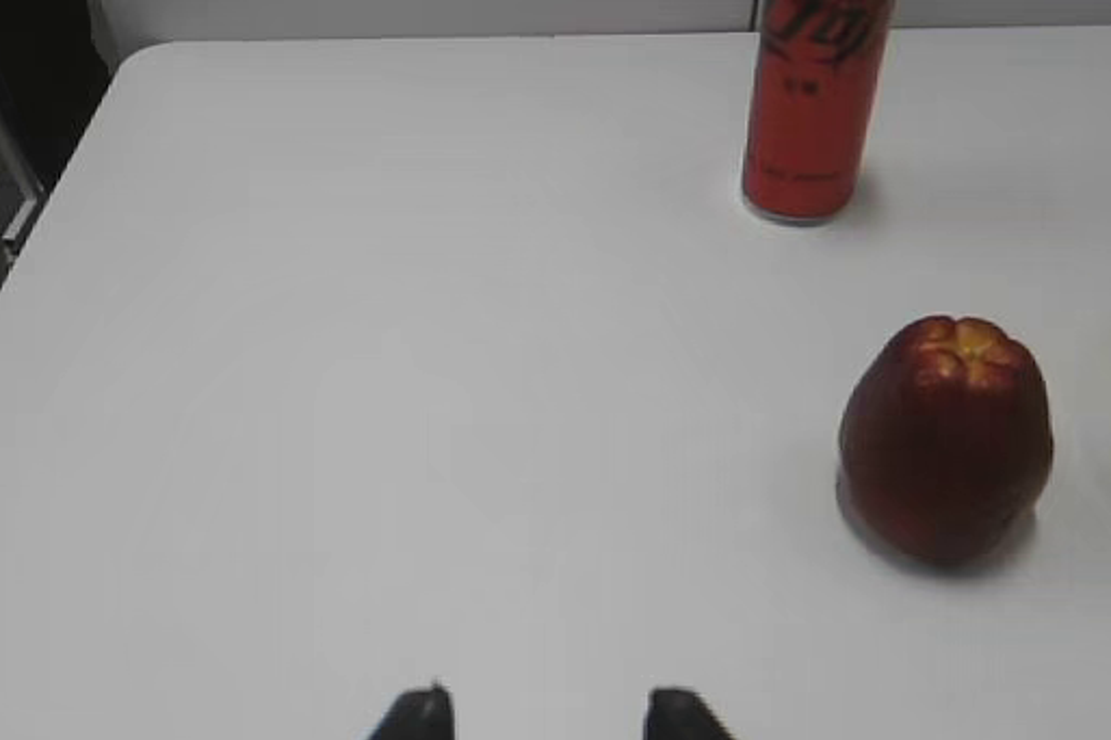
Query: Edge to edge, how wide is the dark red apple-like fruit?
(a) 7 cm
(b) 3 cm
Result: a
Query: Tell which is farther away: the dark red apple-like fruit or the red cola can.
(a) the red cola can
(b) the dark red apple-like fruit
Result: a
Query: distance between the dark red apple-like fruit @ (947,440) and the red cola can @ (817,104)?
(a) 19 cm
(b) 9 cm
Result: a
